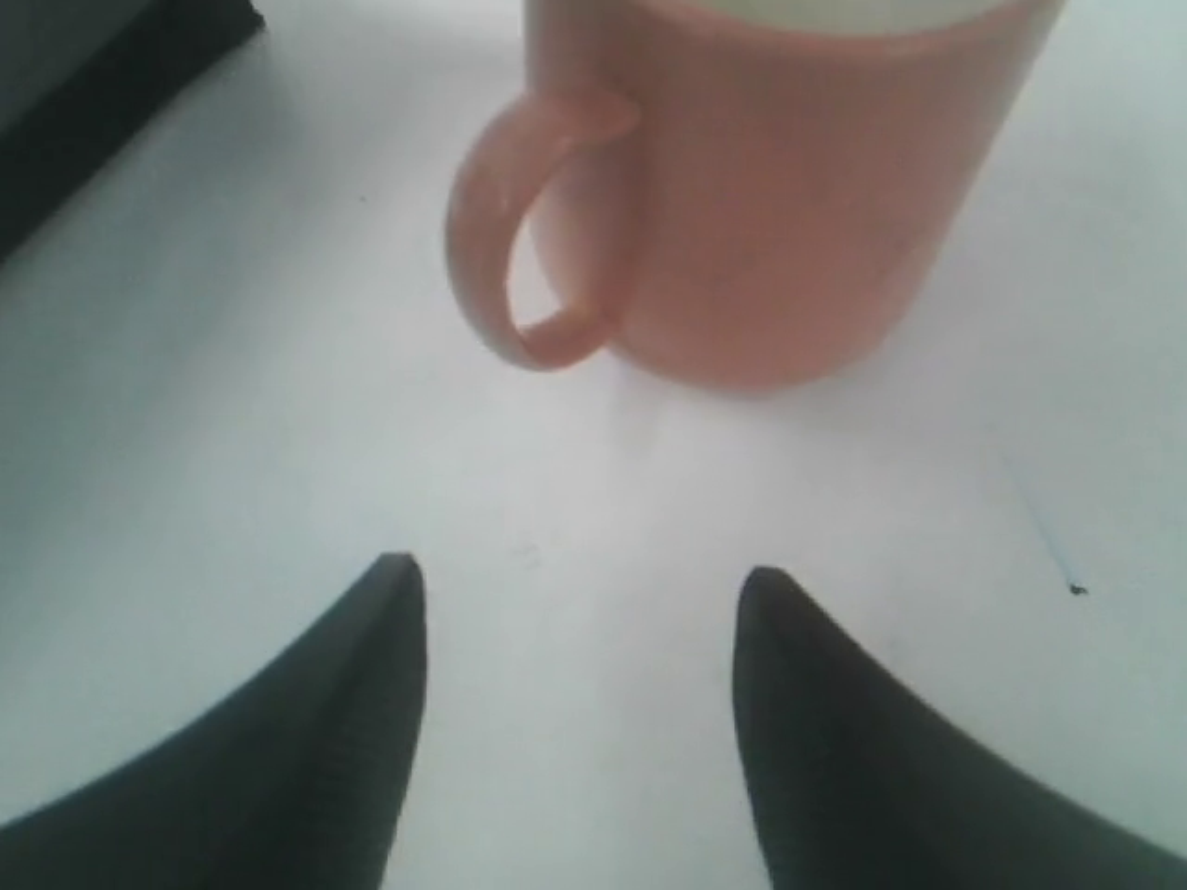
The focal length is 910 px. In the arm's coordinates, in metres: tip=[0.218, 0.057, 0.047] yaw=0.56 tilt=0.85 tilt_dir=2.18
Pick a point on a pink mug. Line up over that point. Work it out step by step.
Pink mug: at (796, 184)
Going straight down, the gripper lands at: (610, 735)
Gap right in the picture ~ 0.029 m
Gap up in the picture ~ 0.068 m
Picture right, in the arm's axes = (cos(yaw), sin(yaw)) = (cos(0.56), sin(0.56)) = (0.847, 0.531)
Picture up, in the arm's axes = (-sin(yaw), cos(yaw)) = (-0.531, 0.847)
Move = gap right * picture right + gap up * picture up = 0.029 * (0.847, 0.531) + 0.068 * (-0.531, 0.847) = (-0.012, 0.073) m
New position = tip + move = (0.218, 0.057) + (-0.012, 0.073) = (0.206, 0.130) m
Distance to move = sqrt((-0.012)**2 + 0.073**2) = 0.074 m
Lined up already (within 0.02 m)? 0.074 >= 0.02, so no
